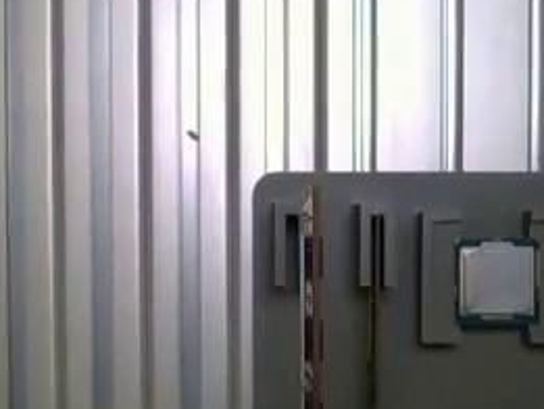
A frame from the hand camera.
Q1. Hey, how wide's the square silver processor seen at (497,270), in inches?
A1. I'd estimate 1.4 in.

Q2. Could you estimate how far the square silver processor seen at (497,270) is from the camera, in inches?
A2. Looks like 14.0 in.

